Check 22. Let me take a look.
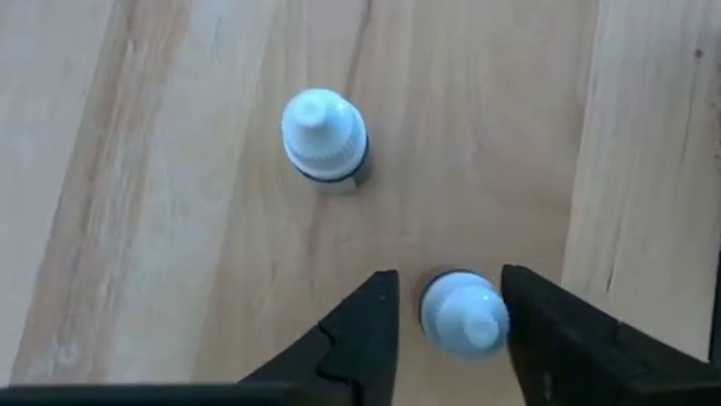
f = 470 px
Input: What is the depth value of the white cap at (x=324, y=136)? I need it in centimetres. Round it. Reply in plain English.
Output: It's 9 cm away.
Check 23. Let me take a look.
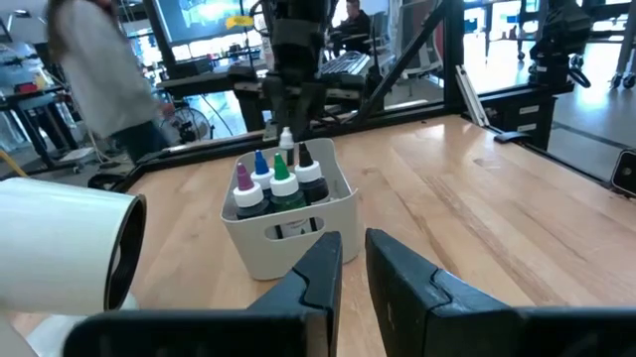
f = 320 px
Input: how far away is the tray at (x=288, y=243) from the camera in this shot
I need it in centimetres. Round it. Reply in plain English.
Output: It's about 32 cm away.
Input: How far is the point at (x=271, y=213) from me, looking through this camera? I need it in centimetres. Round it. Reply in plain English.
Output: About 32 cm.
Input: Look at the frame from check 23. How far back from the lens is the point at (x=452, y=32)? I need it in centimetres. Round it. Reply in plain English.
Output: 67 cm.
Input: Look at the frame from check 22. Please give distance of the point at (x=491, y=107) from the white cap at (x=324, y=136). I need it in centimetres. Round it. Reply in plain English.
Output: The distance is about 6 cm.
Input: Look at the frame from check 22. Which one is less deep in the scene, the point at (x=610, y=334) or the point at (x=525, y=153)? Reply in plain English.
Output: It looks like the point at (x=610, y=334) is nearer.
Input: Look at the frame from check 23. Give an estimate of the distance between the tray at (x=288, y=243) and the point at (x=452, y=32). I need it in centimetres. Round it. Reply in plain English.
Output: Best guess: 60 cm.
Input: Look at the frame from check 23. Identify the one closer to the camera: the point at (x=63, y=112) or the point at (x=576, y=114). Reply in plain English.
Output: Looks like the point at (x=576, y=114).
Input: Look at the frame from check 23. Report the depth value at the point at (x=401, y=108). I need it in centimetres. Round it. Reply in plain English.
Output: It's about 78 cm away.
